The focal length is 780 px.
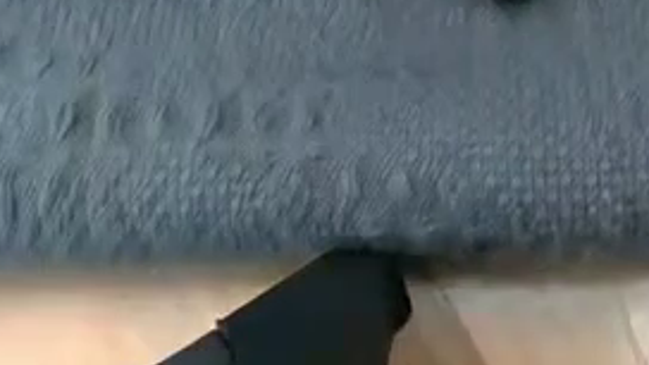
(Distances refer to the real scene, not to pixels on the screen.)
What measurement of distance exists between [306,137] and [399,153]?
1.4 centimetres

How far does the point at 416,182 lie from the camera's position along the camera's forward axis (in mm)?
109

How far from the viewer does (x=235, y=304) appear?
0.387 ft

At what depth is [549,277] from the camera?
10.9 centimetres

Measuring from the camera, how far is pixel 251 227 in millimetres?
114

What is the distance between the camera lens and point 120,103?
4.88 inches

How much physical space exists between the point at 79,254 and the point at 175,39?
3.5 cm

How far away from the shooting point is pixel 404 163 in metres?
0.111

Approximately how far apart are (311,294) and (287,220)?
0.101 feet

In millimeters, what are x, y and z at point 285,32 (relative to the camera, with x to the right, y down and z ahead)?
(-6, -24, 125)

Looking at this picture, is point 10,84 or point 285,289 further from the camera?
point 10,84

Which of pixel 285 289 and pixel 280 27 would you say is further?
pixel 280 27

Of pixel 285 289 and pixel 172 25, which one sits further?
pixel 172 25

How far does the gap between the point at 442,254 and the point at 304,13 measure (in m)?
0.045

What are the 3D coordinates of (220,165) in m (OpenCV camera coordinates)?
(-0.014, -0.003, 0.117)

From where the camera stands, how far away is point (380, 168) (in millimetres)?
111

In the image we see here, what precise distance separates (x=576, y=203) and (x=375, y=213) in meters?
0.028

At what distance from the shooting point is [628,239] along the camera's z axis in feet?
0.334

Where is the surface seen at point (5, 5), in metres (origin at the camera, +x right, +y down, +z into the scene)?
(-0.050, -0.029, 0.135)

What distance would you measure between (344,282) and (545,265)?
0.123 feet

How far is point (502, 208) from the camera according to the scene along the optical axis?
10.5 centimetres
